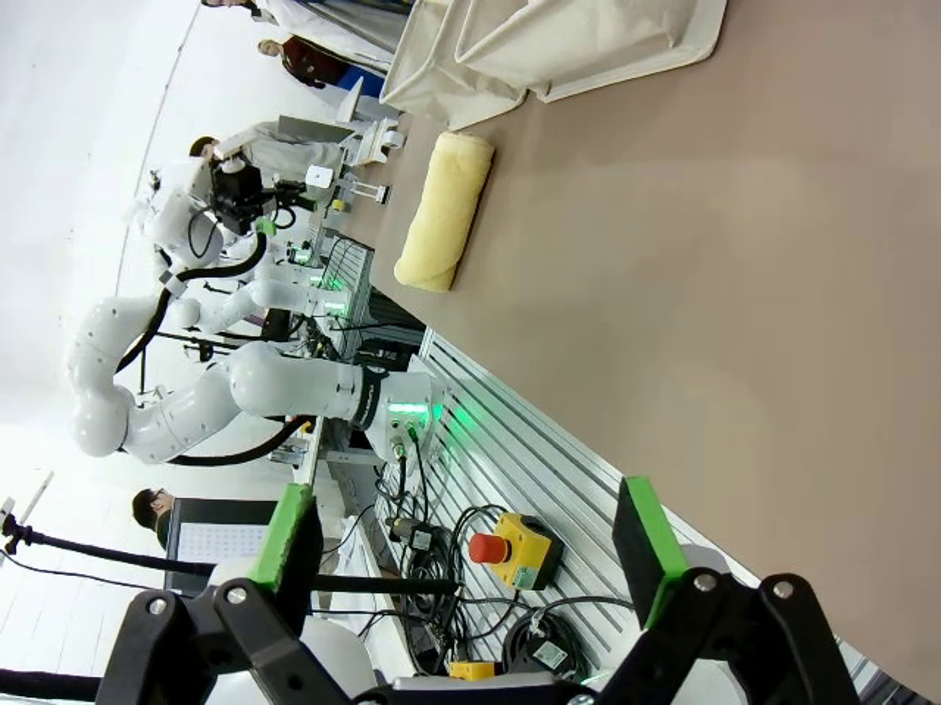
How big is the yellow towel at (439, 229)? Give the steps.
Real size ≈ 20.8 cm
Edges: (420, 288), (470, 136)
Apparent size = √((470 - 420)² + (288 - 136)²) = 160 px
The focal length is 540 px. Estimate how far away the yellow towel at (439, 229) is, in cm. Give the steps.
Depth = focal length × real size / apparent size = 540 × 20.8 / 160 = 70.2 cm
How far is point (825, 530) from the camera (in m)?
0.223
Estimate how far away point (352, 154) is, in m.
2.580
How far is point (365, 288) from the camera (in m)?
1.975
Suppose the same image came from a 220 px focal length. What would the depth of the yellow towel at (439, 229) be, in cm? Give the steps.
Depth = focal length × real size / apparent size = 220 × 20.8 / 160 = 28.6 cm
